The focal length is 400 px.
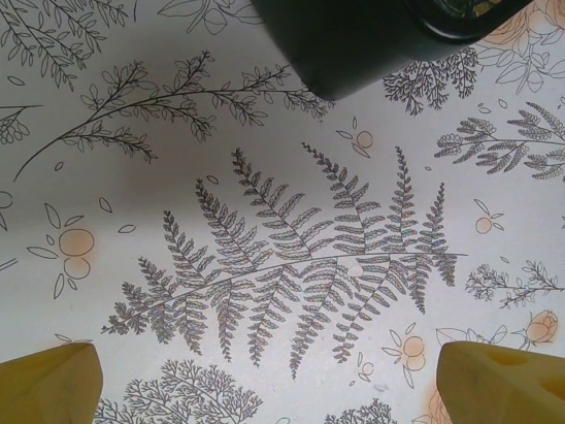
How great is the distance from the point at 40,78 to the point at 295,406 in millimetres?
171

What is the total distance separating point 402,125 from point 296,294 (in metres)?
0.09

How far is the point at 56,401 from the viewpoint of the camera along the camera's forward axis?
0.08m

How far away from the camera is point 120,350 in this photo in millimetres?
162

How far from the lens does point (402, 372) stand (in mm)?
191

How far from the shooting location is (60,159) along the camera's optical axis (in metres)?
0.15

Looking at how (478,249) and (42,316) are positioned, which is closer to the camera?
(42,316)

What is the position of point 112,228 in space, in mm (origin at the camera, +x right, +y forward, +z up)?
(-67, 157, -7)

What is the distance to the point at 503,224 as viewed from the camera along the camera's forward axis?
0.643 feet

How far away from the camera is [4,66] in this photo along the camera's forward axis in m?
0.14

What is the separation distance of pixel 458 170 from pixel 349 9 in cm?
11.1

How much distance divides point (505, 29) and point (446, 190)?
0.263 ft

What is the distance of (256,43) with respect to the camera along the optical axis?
163 millimetres

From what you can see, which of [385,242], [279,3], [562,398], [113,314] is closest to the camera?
[562,398]

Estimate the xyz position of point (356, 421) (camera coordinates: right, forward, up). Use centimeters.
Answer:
(3.5, 18.8, -9.8)

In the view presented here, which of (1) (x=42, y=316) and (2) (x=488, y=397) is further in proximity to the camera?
(1) (x=42, y=316)

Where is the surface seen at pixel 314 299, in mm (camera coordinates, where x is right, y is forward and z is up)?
(14, 178, -39)

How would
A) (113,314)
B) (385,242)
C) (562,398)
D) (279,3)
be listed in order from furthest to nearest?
(385,242), (113,314), (279,3), (562,398)

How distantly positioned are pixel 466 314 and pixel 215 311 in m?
0.12

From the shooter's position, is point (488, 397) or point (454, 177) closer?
point (488, 397)

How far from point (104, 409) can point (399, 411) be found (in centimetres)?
13.3

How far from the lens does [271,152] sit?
0.17 m

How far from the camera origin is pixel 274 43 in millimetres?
165
